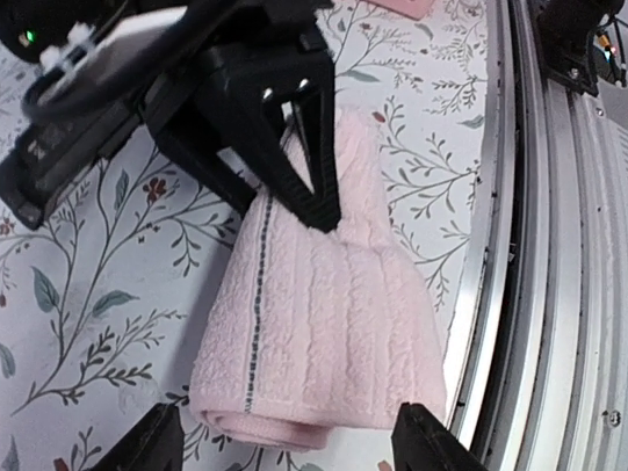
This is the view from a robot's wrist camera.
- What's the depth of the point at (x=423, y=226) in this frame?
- About 22.6 centimeters.
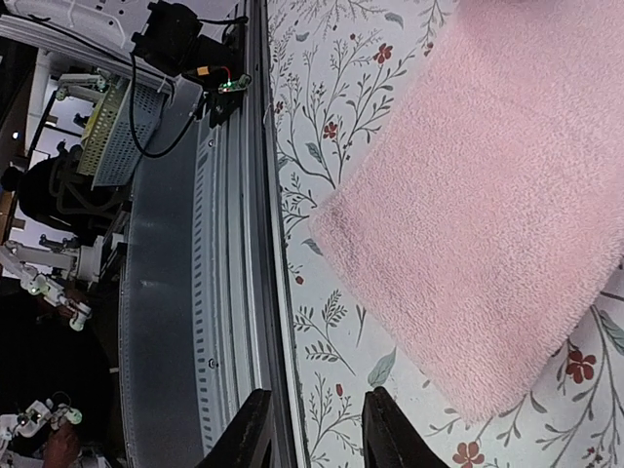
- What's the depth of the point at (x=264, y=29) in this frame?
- About 40.3 centimeters.
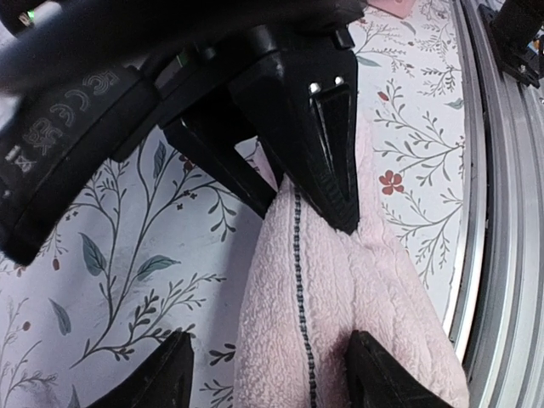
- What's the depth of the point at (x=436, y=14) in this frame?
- About 28.6 centimeters.
